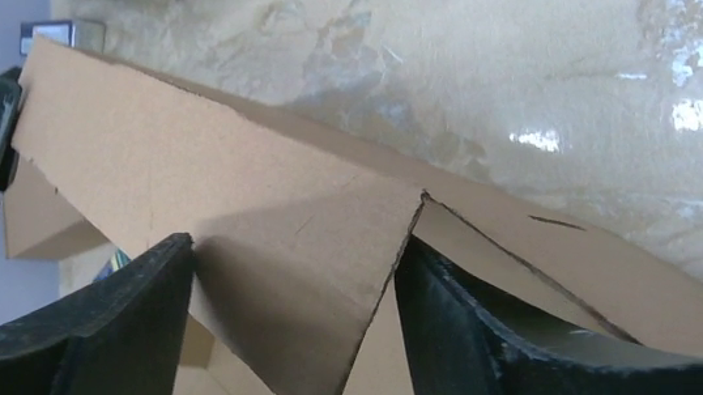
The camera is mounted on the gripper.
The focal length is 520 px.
* **lateral correction for the box @ column 301, row 213:** Right by 0.1 inches
